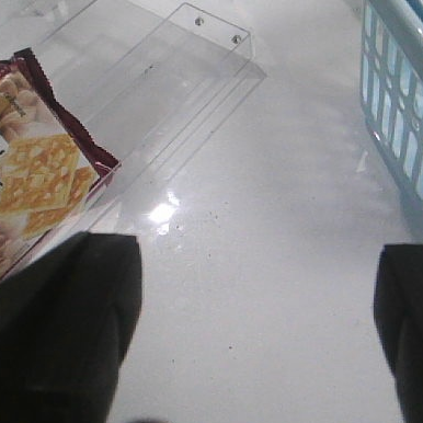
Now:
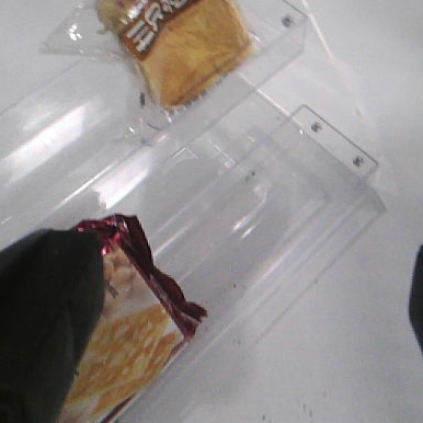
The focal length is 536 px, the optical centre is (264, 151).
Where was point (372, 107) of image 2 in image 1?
[248, 7]
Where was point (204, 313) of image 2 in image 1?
[117, 164]
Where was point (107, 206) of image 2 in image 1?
hidden
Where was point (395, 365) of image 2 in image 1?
[282, 178]
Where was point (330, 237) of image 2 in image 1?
[222, 101]
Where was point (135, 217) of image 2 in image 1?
[30, 47]
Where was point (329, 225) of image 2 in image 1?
[220, 93]
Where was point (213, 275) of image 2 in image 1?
[124, 143]
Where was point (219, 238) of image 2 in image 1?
[128, 117]
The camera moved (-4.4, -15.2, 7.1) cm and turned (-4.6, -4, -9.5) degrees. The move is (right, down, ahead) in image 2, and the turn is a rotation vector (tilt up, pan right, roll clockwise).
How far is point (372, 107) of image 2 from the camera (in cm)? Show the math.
Match in image 1: (248, 7)
Lens distortion: small
Corrected for the turn = (248, 7) rotated by (4.6, 4, 9.5) degrees = (314, -38)
Disparity in y = -38 - 107 = -145 px
Pixels from centre = -38 - 151 = -189 px
Depth = (focal length · move down - pixels from centre · move ahead) / disparity = (536 · (-15.2) - (-189) · 7.1) / (-145) = (-8147.2 - (-1341.9)) / (-145) = -6805.3 / (-145) = 46.9 cm
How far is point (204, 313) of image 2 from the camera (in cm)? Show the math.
Match in image 1: (117, 164)
Lens distortion: small
Corrected for the turn = (117, 164) rotated by (4.6, 4, 9.5) degrees = (159, 100)
Disparity in y = 100 - 313 = -213 px
Pixels from centre = 100 - 151 = -51 px
Depth = (focal length · move down - pixels from centre · move ahead) / disparity = (536 · (-15.2) - (-51) · 7.1) / (-213) = (-8147.2 - (-362.1)) / (-213) = -7785.1 / (-213) = 36.5 cm
